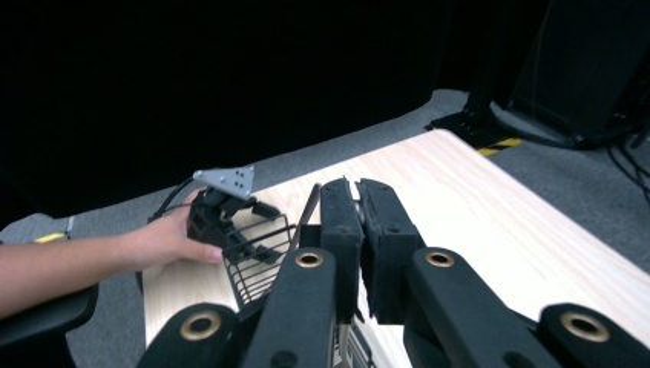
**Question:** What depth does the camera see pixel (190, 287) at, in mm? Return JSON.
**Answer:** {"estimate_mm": 451}

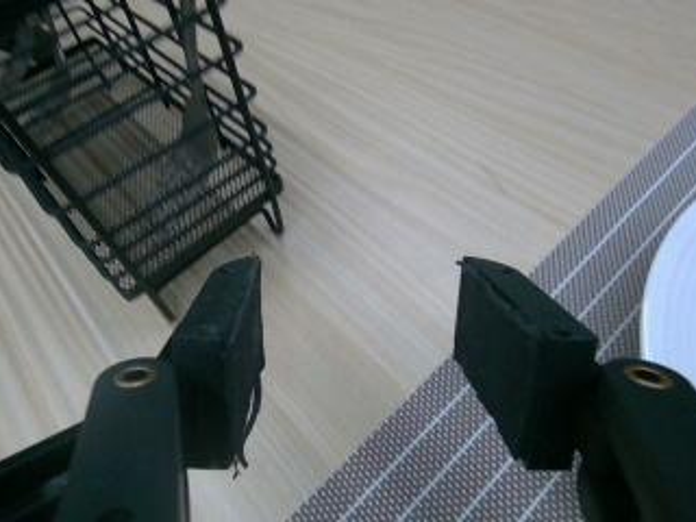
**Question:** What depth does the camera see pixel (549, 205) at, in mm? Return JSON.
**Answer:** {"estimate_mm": 220}

